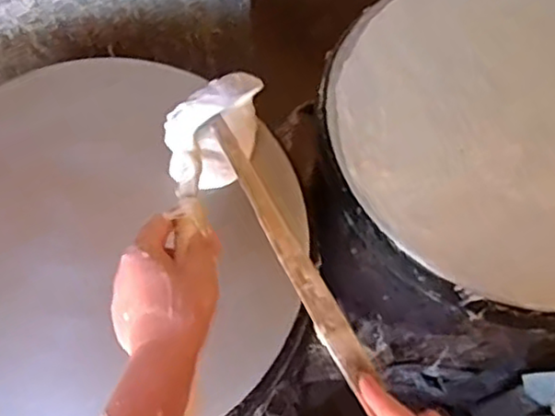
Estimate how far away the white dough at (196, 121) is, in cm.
58.1
